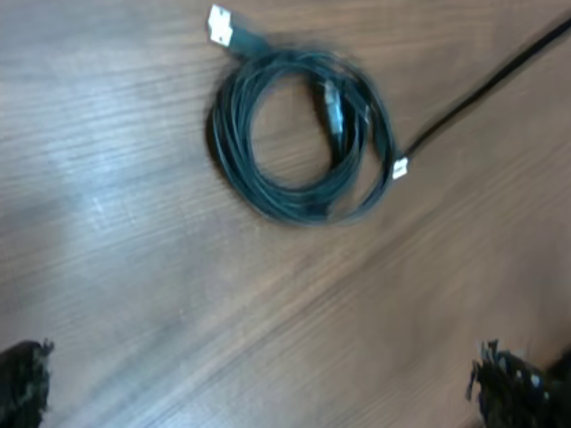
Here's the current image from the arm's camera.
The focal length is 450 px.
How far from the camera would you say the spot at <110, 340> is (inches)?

roughly 9.7 in

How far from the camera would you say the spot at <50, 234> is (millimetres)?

roughly 232 mm

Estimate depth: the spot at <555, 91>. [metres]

roughly 0.447 m

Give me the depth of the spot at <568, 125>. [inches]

roughly 18.1 in

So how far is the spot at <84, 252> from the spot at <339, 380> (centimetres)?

roughly 19.6 cm

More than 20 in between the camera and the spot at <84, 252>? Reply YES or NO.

NO

